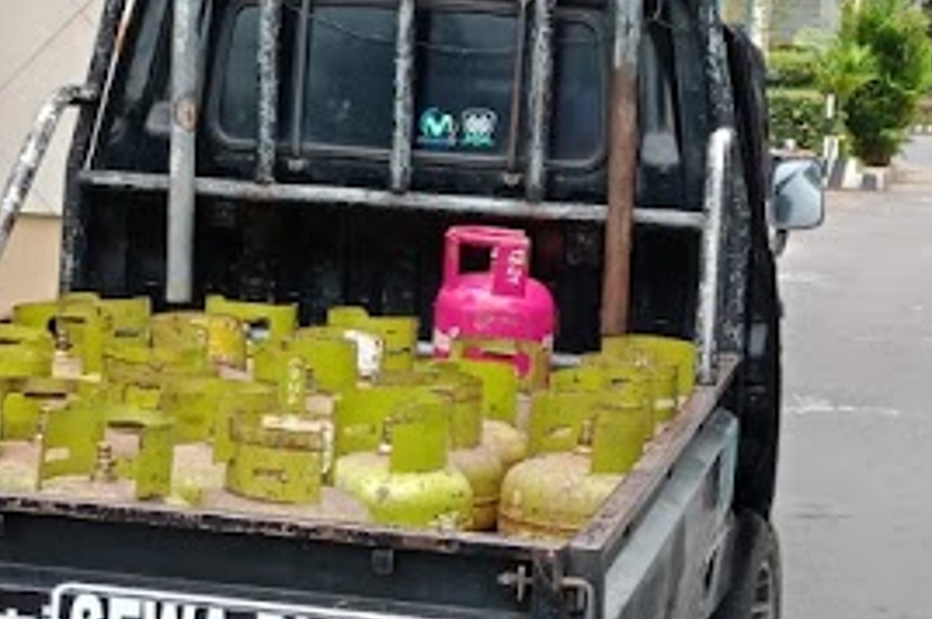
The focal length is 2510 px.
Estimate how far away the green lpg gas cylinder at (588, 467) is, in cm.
469.9
